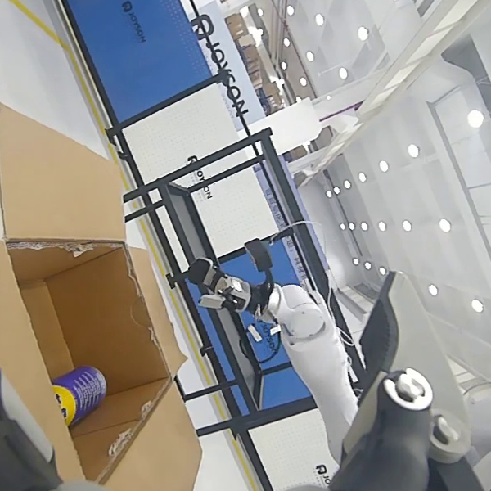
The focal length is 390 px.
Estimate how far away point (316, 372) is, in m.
0.769
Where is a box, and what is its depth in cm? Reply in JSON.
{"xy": [87, 312], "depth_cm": 64.0}
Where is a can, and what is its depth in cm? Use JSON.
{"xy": [78, 392], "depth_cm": 51.9}
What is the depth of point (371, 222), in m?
6.243
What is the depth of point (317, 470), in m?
3.291
